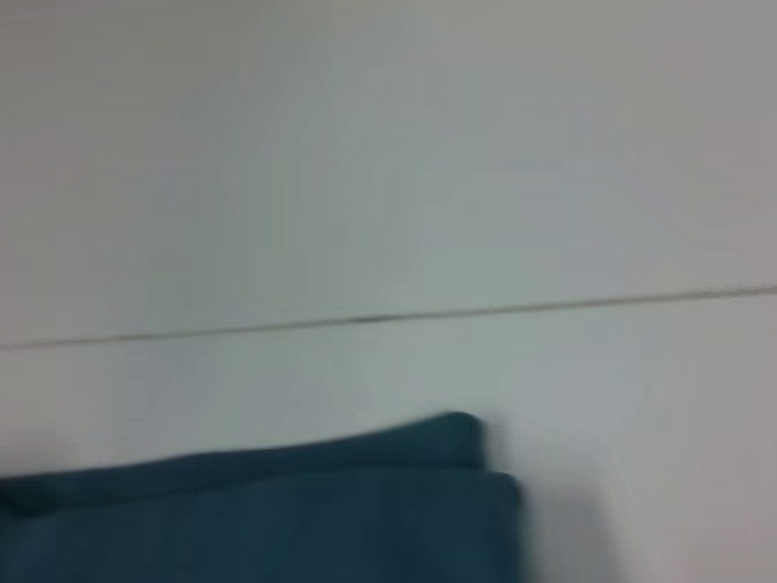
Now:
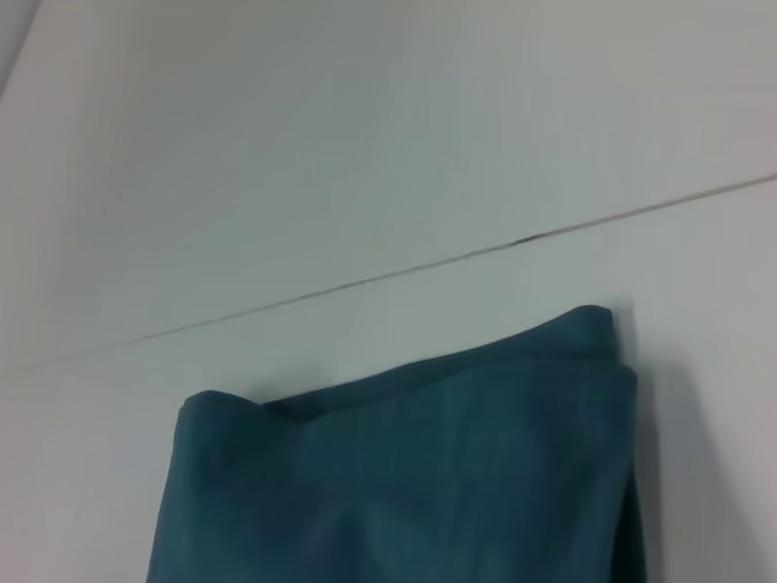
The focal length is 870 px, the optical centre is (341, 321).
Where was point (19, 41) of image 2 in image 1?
out of view
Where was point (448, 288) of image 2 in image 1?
[265, 361]
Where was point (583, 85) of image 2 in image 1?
[457, 153]
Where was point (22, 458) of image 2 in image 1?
out of view
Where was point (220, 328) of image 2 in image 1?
out of view
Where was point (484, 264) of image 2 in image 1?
[317, 338]
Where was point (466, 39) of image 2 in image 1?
[317, 78]
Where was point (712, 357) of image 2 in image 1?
[617, 504]
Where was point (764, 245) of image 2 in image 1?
[680, 371]
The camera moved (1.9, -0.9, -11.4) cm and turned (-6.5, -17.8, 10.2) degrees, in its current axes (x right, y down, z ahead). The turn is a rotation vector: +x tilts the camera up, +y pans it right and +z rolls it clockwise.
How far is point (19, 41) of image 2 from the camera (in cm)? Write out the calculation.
Same point in image 1: out of view, so can't triangulate
Depth by eye ≈ 105.6 cm
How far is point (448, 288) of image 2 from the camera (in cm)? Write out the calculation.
Same point in image 1: (265, 361)
Lens distortion: small
Corrected for the turn = (265, 361) rotated by (6.5, 17.8, -10.2) degrees = (537, 250)
Parallax in x = 537 - 448 = 89 px
Pixels from centre = 537 - 341 = 196 px
Depth = (focal length · move right - pixels from centre · move ahead) / parallax = (870 · 1.9 - 196 · (-11.4)) / 89 = (1653 - (-2234.4)) / 89 = 3887.4 / 89 = 43.7 cm
